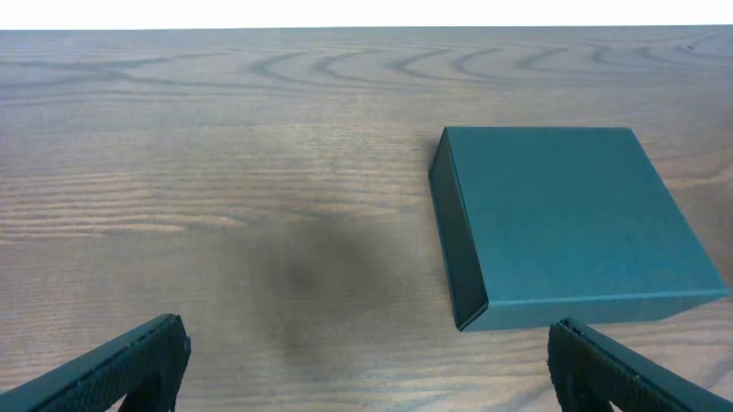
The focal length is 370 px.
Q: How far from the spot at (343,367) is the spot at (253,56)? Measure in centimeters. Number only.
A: 43.0
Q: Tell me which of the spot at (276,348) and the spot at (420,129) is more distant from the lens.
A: spot at (420,129)
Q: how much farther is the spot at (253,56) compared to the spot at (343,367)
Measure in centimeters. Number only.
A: 20.8
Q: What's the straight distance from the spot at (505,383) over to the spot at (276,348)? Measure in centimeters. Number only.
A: 20.0
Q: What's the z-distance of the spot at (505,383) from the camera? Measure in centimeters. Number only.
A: 31.8
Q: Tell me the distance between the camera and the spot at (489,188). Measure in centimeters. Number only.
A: 32.6
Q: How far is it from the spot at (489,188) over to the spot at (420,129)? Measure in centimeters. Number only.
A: 17.1
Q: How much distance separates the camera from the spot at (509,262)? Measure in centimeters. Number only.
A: 28.8
